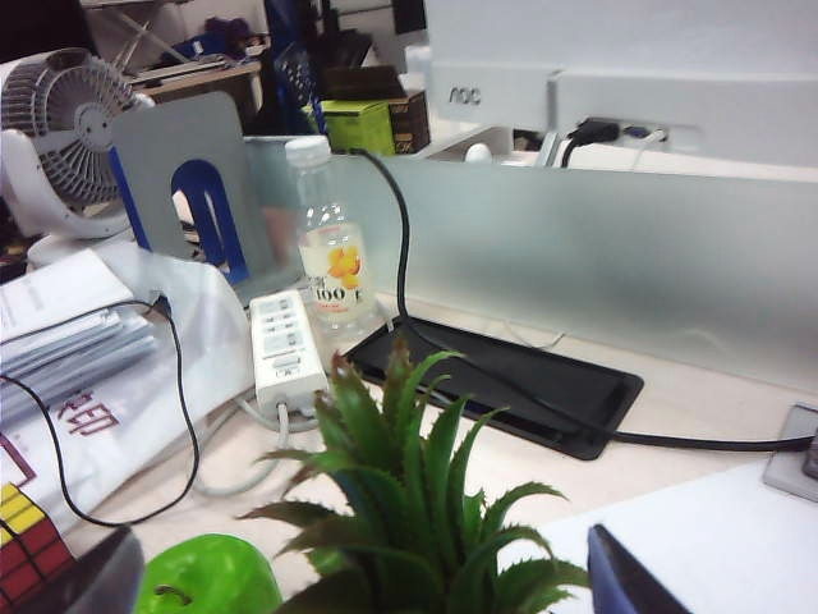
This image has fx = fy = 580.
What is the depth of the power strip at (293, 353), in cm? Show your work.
True size ≈ 5.8 cm
Endpoints: (253, 357), (318, 351)
Size in pixels = √((318 - 253)² + (357 - 351)²) = 65 px
Depth = focal length · true size / size in pixels = 580 · 5.8 / 65 = 51.8 cm
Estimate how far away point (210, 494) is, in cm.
43.0
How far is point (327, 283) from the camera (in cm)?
57.4
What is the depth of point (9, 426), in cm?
48.7
